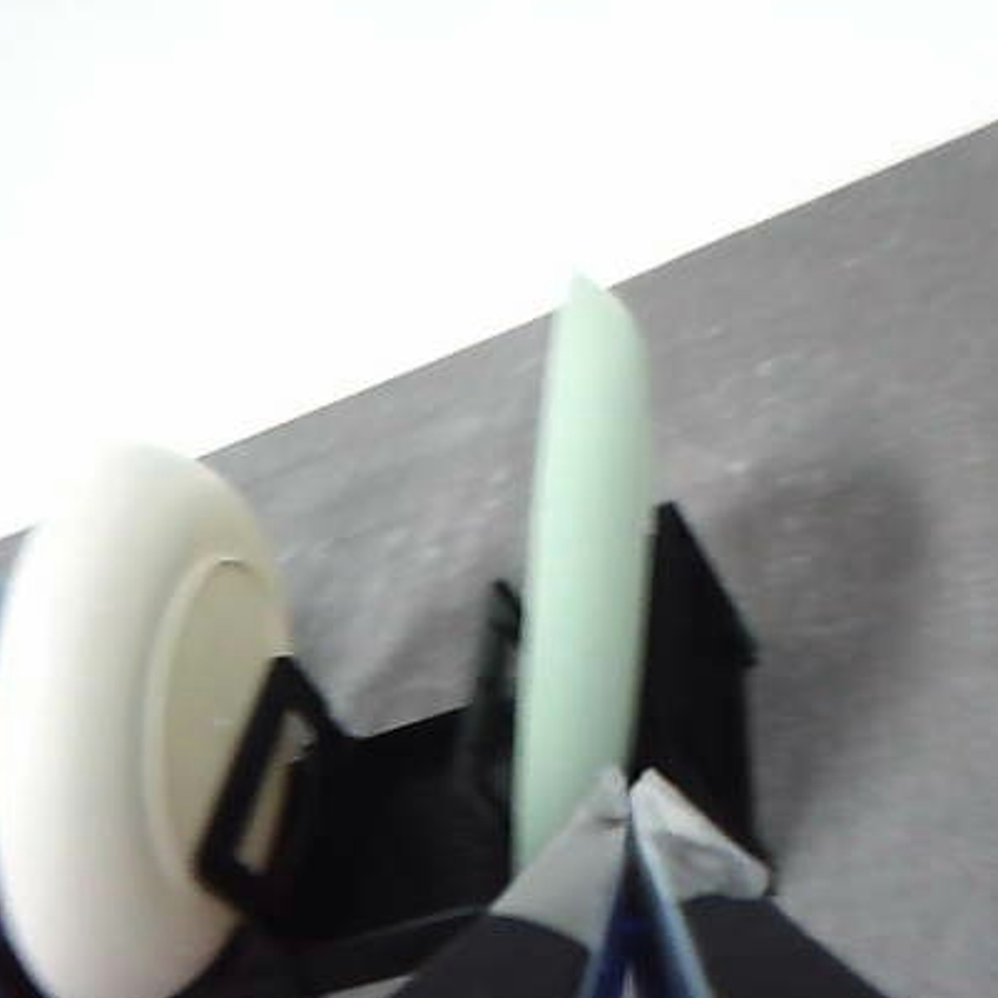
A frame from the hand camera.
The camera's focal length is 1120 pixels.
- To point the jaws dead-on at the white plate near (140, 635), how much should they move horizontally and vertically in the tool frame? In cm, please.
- Move 14.7 cm left and 6.2 cm down.
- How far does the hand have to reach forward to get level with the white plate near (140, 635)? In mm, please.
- The white plate near (140, 635): 196 mm.
